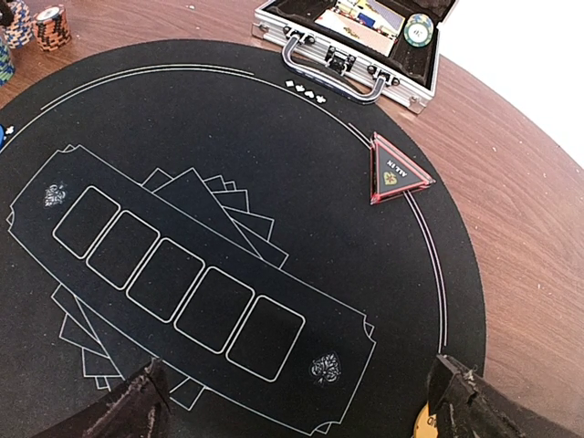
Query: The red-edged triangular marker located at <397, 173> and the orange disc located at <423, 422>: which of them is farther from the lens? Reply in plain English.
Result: The red-edged triangular marker, I'd say.
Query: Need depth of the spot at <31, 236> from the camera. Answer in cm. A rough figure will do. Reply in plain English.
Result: The camera is 16 cm from the spot at <31, 236>.
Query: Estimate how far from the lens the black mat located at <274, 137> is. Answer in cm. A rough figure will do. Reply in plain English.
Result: Roughly 24 cm.
